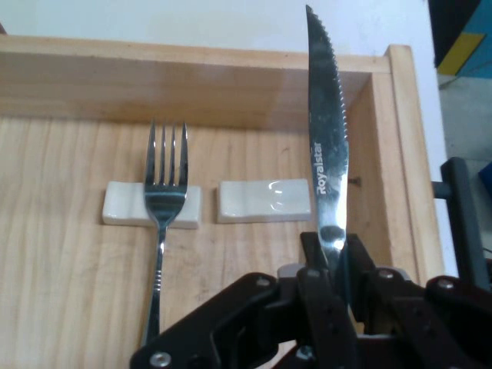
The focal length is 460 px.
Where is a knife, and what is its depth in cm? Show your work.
Pixel: (324, 147)
Opposite edges: (311, 155), (348, 153)
Span in pixels = sqrt((348 - 311)^2 + (155 - 153)^2) = 37 px
Real span ≈ 1.4 cm
Distance = focal length * real span / span in pixels = 460 * 1.4 / 37 = 17.4 cm
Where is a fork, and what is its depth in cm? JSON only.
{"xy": [164, 201], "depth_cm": 34.6}
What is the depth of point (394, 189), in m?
0.298
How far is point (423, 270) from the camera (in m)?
0.277
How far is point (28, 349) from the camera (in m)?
0.324
